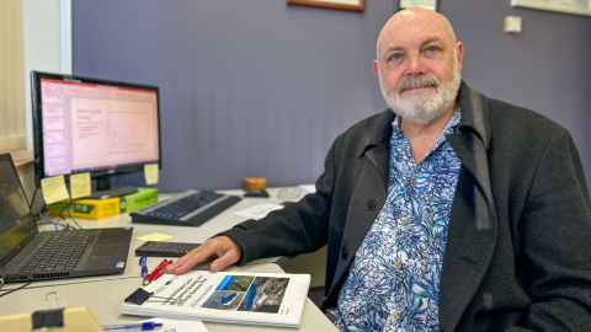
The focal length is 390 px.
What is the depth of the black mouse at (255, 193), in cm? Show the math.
Opposite edges: (243, 195), (269, 195)
Actual span across the view ≈ 11.5 cm
Span in the image = 269 − 243 = 26 px
Distance from the camera = focal length × actual span / span in the image = 390 × 11.5 / 26 = 172.5 cm
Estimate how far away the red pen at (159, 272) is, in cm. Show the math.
Opposite edges: (169, 260), (145, 285)
Actual span across the view ≈ 7.6 cm
Span in the image = √((169 − 145)² + (285 − 260)²) = 35 px
Distance from the camera = focal length × actual span / span in the image = 390 × 7.6 / 35 = 84.7 cm
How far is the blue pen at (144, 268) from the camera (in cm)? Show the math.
Opposite edges: (142, 255), (144, 279)
Actual span across the view ≈ 5.4 cm
Span in the image = √((144 − 142)² + (279 − 255)²) = 24 px
Distance from the camera = focal length × actual span / span in the image = 390 × 5.4 / 24 = 87.8 cm
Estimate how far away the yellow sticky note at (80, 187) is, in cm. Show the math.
Opposite edges: (80, 173), (80, 197)
Actual span across the view ≈ 8.6 cm
Span in the image = 197 − 173 = 24 px
Distance from the camera = focal length × actual span / span in the image = 390 × 8.6 / 24 = 139.8 cm
